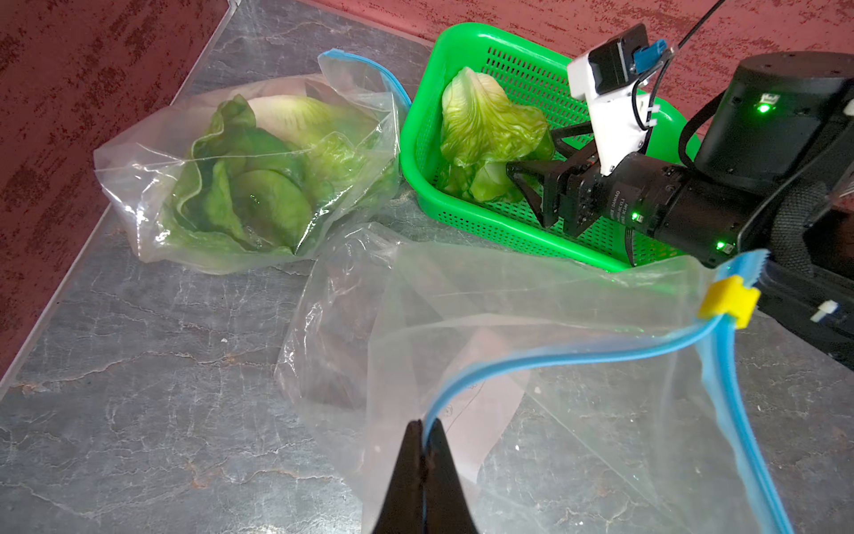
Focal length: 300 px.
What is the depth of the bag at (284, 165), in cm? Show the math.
Actual size: about 19.9 cm
Edge pixels: (122, 220), (399, 128)
Size in the image = sqrt((399 - 122)^2 + (220 - 128)^2) = 292 px
Depth = focal length * actual size / size in the image = 300 * 19.9 / 292 = 20.4 cm
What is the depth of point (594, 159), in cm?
26.7
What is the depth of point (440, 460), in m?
0.076
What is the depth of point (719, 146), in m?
0.196
